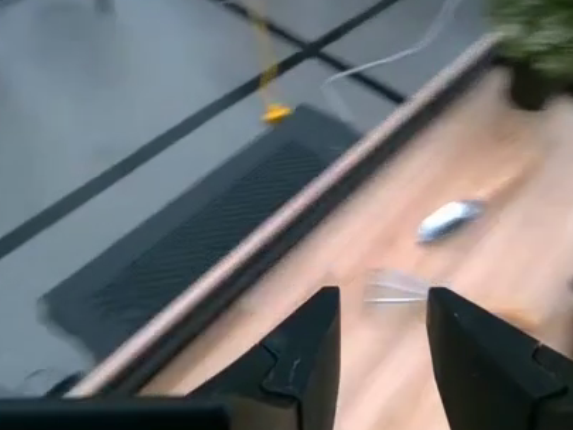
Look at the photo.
Give me the direct distance from point column 275, row 310 to point column 184, row 140. Use feet. A rough figure will do. Just the number.
5
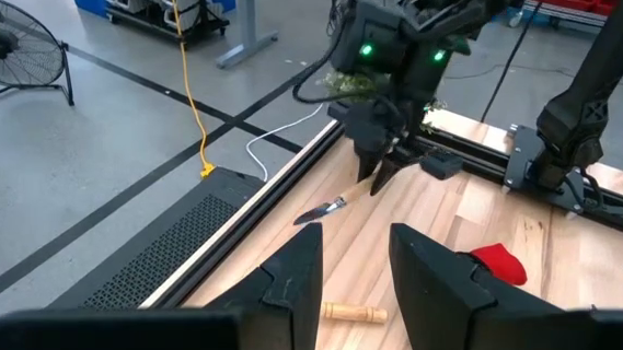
Give me the direct distance from point column 364, row 25 to point column 423, row 290. Use feet. A rough figure will do. Just the number.
1
